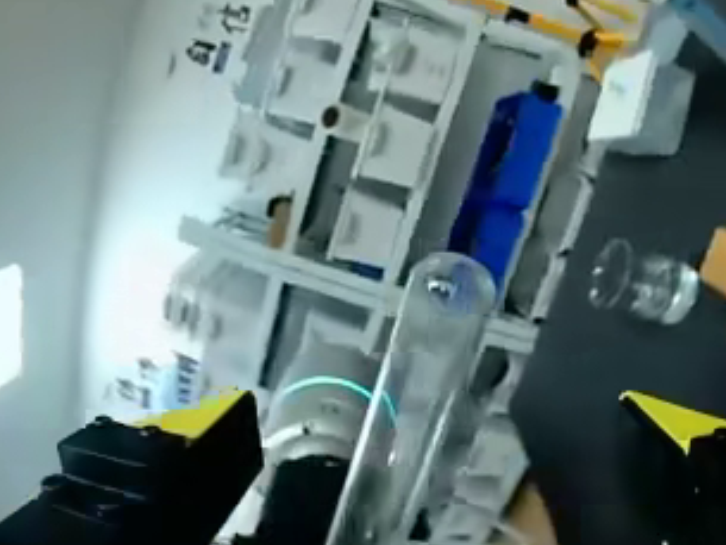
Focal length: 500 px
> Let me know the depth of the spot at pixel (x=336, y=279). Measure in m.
Approximately 1.94m.
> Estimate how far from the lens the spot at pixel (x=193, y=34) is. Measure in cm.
That's 225cm.
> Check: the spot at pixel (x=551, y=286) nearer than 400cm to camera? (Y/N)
Y.
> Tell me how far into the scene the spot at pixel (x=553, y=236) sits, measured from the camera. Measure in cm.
Roughly 211cm.
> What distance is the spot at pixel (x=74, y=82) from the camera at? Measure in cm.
Estimated at 201cm.
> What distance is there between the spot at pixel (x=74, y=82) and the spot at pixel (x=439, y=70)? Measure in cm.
172cm or so.
